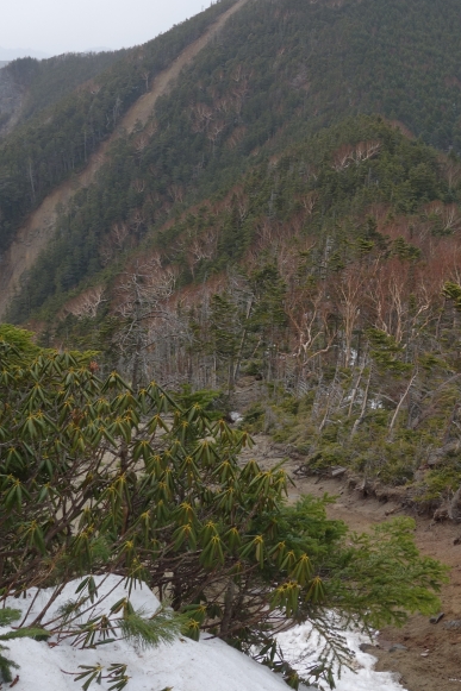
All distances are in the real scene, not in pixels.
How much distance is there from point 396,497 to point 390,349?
4557 millimetres

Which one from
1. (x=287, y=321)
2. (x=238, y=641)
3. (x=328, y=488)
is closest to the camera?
(x=238, y=641)

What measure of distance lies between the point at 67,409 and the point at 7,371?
0.69m

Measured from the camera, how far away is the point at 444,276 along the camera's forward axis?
1131 inches

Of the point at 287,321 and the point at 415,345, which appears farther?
the point at 287,321

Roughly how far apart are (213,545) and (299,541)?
1.00m

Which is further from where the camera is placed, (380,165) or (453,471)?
(380,165)

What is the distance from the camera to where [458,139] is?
239 feet

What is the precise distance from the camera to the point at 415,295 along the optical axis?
28.4 m

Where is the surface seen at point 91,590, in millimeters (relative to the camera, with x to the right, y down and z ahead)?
(-1230, 2175, 6820)

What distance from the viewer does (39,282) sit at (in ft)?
265

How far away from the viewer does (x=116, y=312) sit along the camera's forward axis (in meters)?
43.4

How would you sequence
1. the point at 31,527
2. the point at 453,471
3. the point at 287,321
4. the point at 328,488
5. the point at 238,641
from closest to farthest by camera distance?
the point at 31,527 < the point at 238,641 < the point at 453,471 < the point at 328,488 < the point at 287,321

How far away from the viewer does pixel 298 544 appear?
7.56 metres

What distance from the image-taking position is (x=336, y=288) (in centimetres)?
3004

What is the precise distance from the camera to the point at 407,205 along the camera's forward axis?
4150cm

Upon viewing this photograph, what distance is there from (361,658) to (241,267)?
3230cm

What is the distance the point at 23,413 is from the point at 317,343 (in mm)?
24489

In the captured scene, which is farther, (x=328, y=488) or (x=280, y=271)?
(x=280, y=271)

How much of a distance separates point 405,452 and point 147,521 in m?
14.3

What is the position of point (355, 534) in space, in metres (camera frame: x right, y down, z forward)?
(1.54, 2.28, 8.78)

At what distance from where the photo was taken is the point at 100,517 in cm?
755

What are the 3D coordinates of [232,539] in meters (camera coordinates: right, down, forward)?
(0.05, 1.91, 7.36)
